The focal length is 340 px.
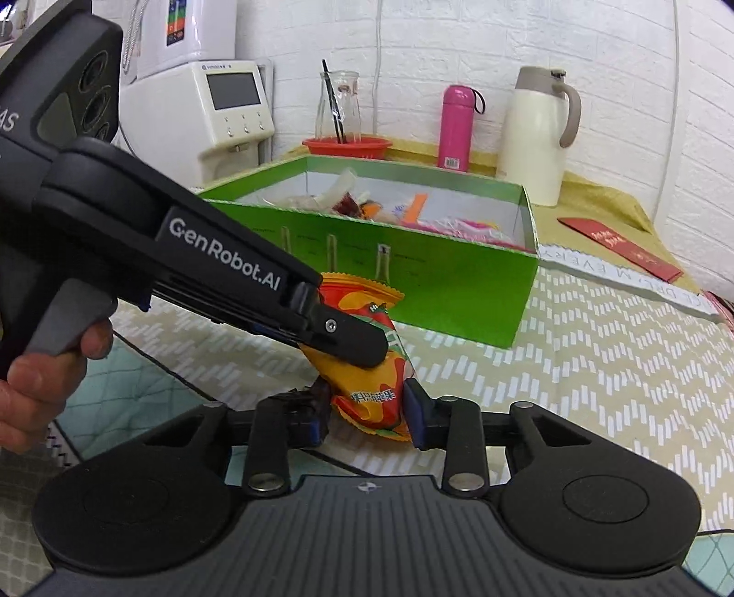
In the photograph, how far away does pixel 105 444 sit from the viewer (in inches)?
5.19

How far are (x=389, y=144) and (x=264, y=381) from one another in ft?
1.880

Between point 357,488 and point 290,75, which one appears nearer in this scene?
point 357,488

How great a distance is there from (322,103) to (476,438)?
27.11 inches

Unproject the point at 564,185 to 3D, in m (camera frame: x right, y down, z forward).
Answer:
(0.399, -0.232, 0.588)

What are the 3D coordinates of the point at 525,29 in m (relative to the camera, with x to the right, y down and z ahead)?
(0.318, -0.544, 0.474)

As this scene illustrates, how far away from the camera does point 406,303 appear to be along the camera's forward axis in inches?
8.87

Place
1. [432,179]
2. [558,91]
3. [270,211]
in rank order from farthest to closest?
[558,91] > [432,179] > [270,211]

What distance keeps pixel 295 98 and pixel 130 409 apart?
827mm

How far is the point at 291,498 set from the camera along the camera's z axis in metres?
0.052

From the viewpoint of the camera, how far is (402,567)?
0.037m

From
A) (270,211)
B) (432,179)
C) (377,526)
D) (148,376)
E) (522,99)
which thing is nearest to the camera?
(377,526)

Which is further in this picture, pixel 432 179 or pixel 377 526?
pixel 432 179

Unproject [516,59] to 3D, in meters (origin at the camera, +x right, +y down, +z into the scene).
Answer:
(0.299, -0.485, 0.519)

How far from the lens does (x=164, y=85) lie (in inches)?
23.31

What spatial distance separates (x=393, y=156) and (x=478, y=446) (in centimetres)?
74.5

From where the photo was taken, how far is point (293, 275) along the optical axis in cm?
8.7

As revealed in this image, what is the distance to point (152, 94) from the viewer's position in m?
0.617

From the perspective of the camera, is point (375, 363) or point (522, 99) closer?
point (375, 363)

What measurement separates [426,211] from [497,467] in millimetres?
315

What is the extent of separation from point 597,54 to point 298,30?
0.693m

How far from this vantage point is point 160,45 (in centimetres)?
56.3

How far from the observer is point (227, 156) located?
2.412 ft
